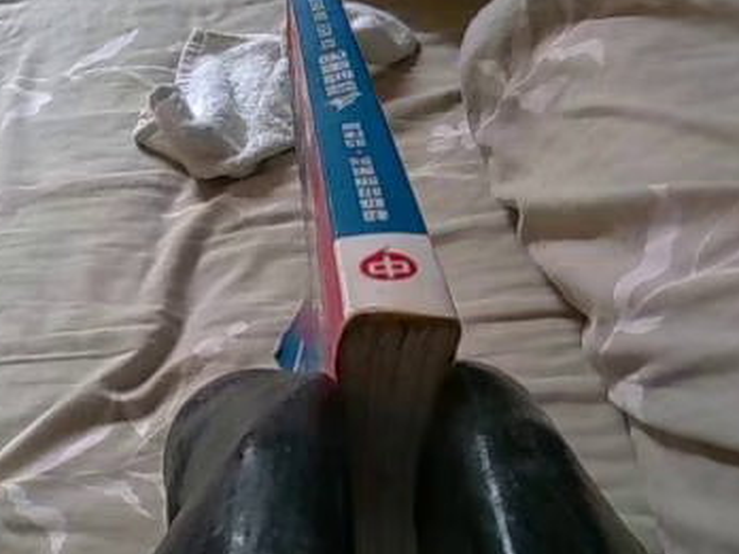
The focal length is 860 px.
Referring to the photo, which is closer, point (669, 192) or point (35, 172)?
point (669, 192)

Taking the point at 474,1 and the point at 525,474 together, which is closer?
the point at 525,474

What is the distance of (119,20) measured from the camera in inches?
28.55

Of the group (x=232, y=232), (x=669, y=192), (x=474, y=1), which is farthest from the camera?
(x=474, y=1)

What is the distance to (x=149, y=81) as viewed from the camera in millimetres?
661

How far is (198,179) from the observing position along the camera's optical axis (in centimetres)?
57.9

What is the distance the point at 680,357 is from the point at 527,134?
0.200 meters

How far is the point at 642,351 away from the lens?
0.351 meters

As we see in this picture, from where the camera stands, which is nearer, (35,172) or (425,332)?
(425,332)

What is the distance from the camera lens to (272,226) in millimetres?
539

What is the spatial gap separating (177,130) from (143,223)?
0.230 ft

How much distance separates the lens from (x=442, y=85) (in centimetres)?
62.1

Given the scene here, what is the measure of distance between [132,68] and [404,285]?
0.640 m

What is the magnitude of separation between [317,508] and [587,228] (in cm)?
36.8

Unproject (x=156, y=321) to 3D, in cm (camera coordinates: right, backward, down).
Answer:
(-12.6, -48.9, 2.7)

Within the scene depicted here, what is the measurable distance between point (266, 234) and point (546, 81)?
0.622ft

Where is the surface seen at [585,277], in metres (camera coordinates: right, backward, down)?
(0.101, -0.405, 0.001)

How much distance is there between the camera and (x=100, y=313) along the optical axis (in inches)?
19.50

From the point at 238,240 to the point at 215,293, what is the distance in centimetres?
4.6

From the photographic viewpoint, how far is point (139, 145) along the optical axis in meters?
0.608

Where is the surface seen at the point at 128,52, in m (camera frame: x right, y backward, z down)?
(-0.196, -0.693, -0.180)

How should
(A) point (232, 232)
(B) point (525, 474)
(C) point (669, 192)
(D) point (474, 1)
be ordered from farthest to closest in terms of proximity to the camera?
(D) point (474, 1) > (A) point (232, 232) > (C) point (669, 192) > (B) point (525, 474)

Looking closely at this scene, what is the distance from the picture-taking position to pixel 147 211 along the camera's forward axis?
0.560m
